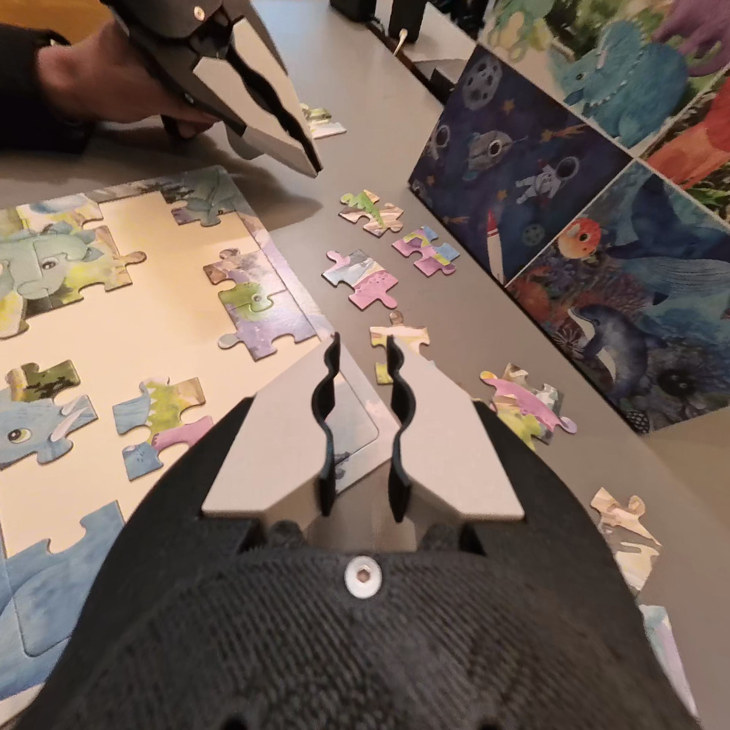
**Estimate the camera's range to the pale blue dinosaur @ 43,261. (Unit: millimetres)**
215 mm

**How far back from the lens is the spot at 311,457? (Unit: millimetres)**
75 mm

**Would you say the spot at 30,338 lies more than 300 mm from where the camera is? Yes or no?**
no

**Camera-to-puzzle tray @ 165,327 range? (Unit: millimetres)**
208 mm

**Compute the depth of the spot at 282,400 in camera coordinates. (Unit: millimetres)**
93 mm

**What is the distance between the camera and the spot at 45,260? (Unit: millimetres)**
215 mm

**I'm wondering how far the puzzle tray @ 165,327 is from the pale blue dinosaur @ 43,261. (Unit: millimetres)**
103 mm

